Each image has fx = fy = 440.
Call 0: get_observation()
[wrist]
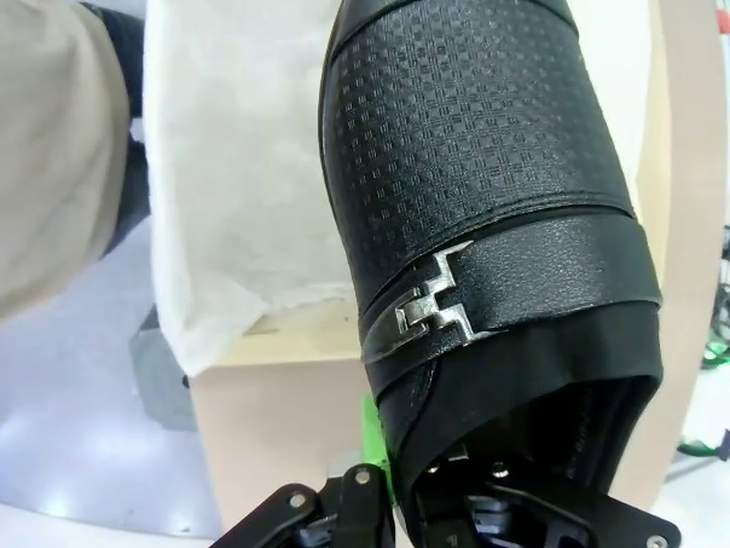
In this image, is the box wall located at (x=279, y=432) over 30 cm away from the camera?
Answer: Yes
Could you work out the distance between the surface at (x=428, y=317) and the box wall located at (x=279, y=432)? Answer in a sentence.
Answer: In the real scene, the surface at (x=428, y=317) and the box wall located at (x=279, y=432) are separated by 35.1 cm, point to point.
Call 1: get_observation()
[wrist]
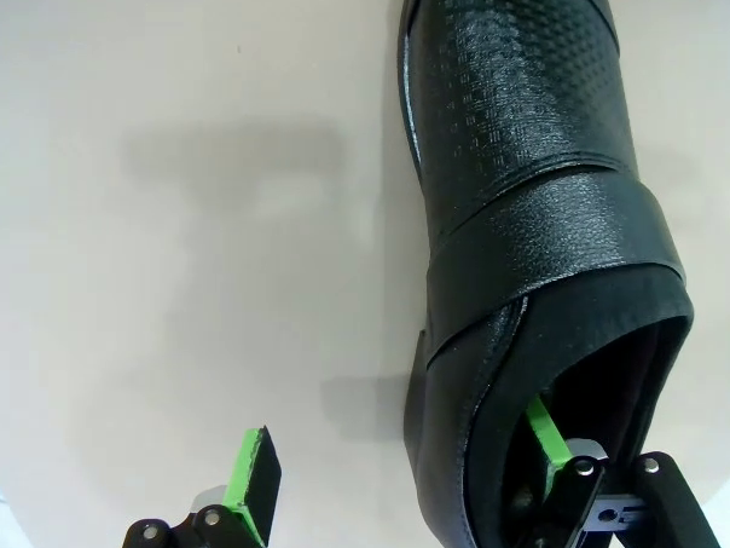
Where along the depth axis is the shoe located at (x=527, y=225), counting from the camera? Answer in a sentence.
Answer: The depth at the shoe located at (x=527, y=225) is 8.9 cm.
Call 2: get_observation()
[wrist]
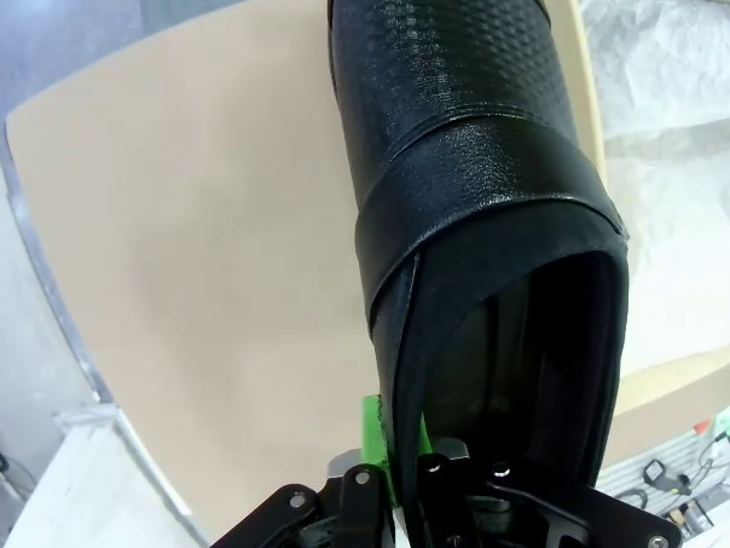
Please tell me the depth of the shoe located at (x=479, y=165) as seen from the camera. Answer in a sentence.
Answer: From where the picture was taken, the shoe located at (x=479, y=165) is about 9.1 cm away.
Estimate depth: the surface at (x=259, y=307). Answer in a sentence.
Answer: From the lens, the surface at (x=259, y=307) is about 38.1 cm away.
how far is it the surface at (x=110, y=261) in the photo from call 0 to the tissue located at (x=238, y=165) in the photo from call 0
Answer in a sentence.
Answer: As the crow flies, the surface at (x=110, y=261) in the photo from call 0 to the tissue located at (x=238, y=165) in the photo from call 0 is 113.8 cm.
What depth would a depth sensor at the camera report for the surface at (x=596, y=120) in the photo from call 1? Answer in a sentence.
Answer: The distance from the camera to the surface at (x=596, y=120) in the photo from call 1 is 9.7 cm.
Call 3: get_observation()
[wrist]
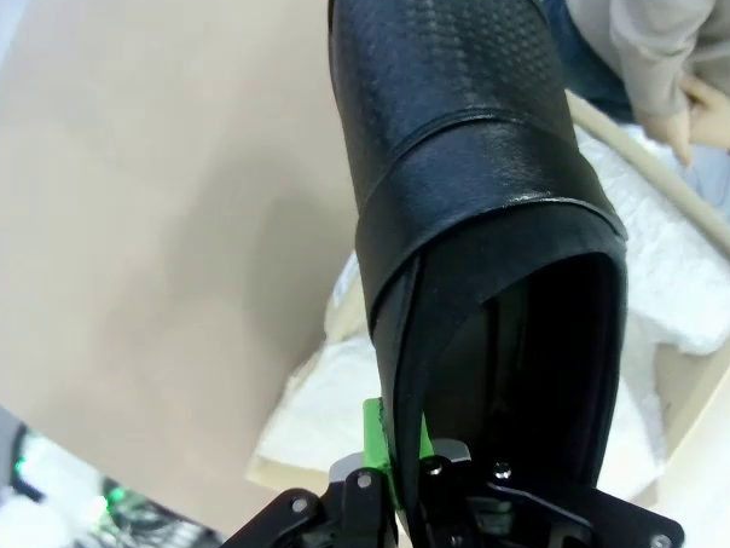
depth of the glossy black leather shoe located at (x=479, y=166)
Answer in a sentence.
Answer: The depth at the glossy black leather shoe located at (x=479, y=166) is 9.1 cm.
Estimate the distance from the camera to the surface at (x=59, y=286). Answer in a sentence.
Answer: The distance between the camera and the surface at (x=59, y=286) comes out to 38.1 cm.
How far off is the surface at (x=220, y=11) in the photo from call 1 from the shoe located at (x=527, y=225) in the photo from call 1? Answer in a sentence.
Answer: The 3D distance between the shoe located at (x=527, y=225) in the photo from call 1 and the surface at (x=220, y=11) in the photo from call 1 comes to 12.9 cm.
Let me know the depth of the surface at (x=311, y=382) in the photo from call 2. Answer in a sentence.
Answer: The depth of the surface at (x=311, y=382) in the photo from call 2 is 41.5 cm.
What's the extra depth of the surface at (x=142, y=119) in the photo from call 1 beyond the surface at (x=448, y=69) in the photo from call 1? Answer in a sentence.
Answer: The extra depth of the surface at (x=142, y=119) in the photo from call 1 over the surface at (x=448, y=69) in the photo from call 1 is 3.0 cm.
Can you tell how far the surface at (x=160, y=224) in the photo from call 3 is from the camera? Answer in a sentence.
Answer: The distance between the lens and the surface at (x=160, y=224) in the photo from call 3 is 36.7 cm.
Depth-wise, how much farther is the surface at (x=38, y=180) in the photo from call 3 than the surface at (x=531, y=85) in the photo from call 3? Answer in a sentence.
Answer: The depth of the surface at (x=38, y=180) in the photo from call 3 exceeds that of the surface at (x=531, y=85) in the photo from call 3 by 24.8 cm.
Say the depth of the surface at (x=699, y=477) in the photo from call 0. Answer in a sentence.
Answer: The surface at (x=699, y=477) in the photo from call 0 sits 159.0 cm from the camera.
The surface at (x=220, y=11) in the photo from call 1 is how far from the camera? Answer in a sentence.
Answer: The surface at (x=220, y=11) in the photo from call 1 lies at roughly 13.3 cm from the camera.
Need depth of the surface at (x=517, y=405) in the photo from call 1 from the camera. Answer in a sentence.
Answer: The surface at (x=517, y=405) in the photo from call 1 sits 9.1 cm from the camera.
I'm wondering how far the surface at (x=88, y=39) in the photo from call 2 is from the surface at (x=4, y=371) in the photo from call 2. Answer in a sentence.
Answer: The segment joining the surface at (x=4, y=371) in the photo from call 2 and the surface at (x=88, y=39) in the photo from call 2 has a length of 146.8 cm.
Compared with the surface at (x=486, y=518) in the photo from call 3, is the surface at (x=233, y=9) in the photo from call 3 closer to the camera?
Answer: No
